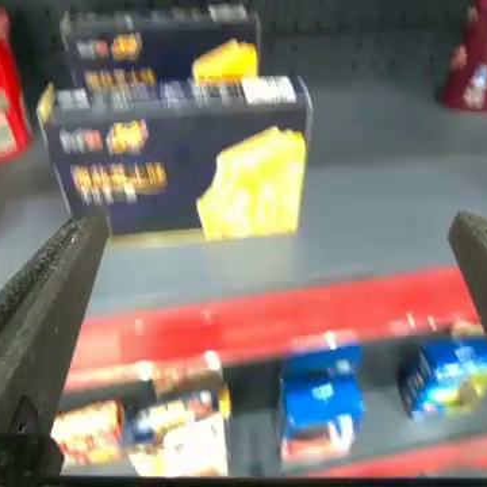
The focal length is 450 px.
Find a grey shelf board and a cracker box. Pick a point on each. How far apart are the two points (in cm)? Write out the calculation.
Grey shelf board: at (413, 161), depth ~ 40.7 cm
Cracker box: at (176, 45), depth ~ 37.2 cm
Offset in the image plane ~ 22.9 cm
Depth offset = 40.7 - 37.2 = 3.5 cm
Total distance = sqrt(offset in the image plane**2 + depth offset**2) = sqrt(22.9**2 + 3.5**2) = 23.2 cm
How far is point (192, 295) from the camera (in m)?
0.291
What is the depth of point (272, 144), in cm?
28.2
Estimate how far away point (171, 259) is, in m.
0.312
